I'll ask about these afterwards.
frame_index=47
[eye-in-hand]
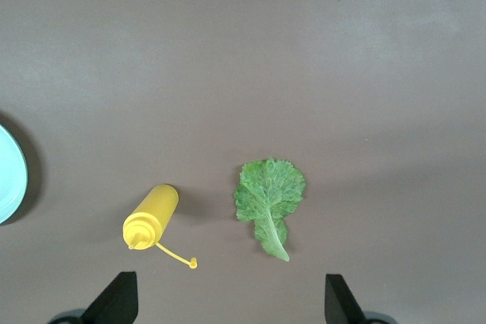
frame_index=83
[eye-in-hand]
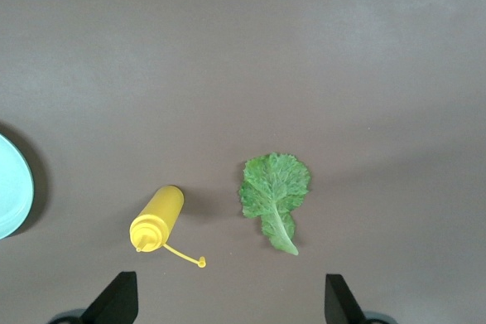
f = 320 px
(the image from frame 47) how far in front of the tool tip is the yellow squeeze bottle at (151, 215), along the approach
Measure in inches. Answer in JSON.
{"result_in": 9.1}
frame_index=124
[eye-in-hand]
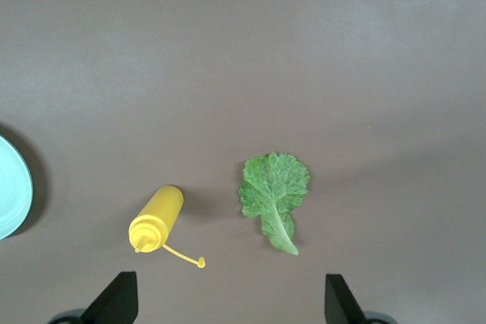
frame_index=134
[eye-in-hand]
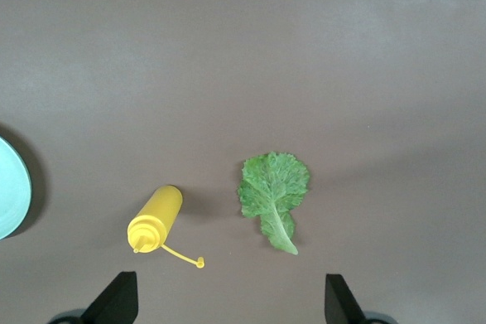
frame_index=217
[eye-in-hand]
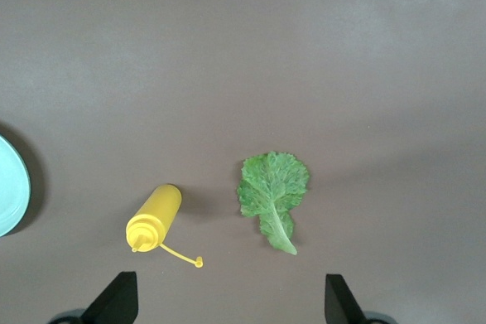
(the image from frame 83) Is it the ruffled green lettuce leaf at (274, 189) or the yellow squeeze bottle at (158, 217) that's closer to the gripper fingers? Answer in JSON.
{"result": "yellow squeeze bottle"}
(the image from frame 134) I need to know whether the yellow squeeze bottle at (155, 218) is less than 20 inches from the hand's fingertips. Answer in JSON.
{"result": true}
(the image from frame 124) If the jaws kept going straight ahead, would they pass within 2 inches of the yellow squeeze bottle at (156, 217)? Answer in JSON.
{"result": false}
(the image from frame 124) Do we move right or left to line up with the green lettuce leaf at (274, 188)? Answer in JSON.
{"result": "right"}
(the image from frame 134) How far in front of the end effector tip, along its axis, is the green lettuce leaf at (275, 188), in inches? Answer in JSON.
{"result_in": 13.8}
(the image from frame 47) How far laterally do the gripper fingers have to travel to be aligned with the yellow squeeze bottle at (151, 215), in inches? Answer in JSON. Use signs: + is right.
{"right_in": -4.5}
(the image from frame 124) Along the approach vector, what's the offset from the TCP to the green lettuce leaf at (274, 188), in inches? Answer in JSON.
{"result_in": 13.8}
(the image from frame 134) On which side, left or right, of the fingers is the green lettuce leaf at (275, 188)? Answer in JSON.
{"result": "right"}
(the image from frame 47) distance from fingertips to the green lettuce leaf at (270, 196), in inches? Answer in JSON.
{"result_in": 14.1}
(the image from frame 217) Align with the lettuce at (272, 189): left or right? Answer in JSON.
{"result": "right"}
